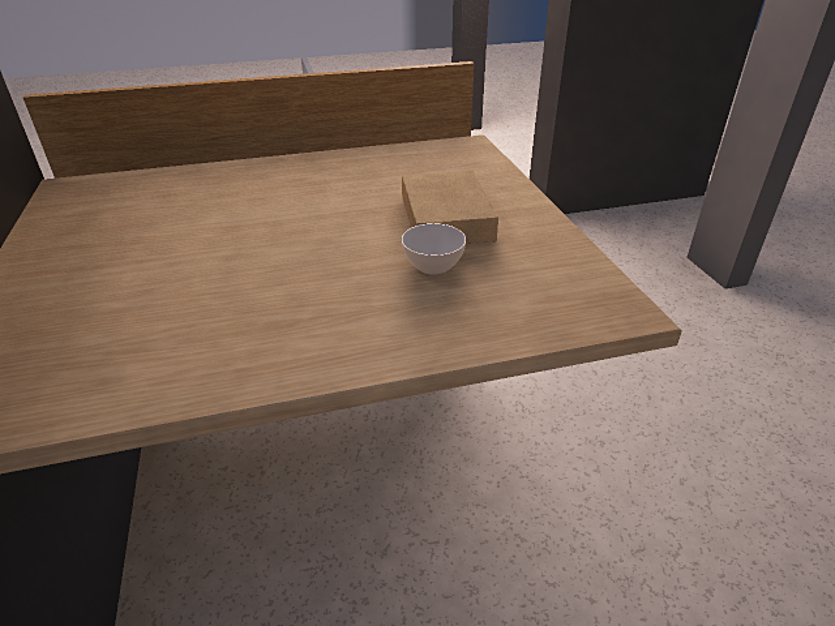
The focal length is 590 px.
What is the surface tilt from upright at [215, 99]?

About 0°.

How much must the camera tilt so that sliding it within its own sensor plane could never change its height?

About 54°.

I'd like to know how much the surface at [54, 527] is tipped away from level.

About 90°.

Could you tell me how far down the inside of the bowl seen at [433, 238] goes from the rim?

About 4.4 cm.

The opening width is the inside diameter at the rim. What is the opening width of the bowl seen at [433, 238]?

About 9.6 cm.

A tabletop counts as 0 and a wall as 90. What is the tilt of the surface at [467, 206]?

About 0°.

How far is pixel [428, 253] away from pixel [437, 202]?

About 11.0 cm.

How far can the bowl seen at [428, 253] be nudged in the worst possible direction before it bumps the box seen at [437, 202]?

About 0.9 cm.

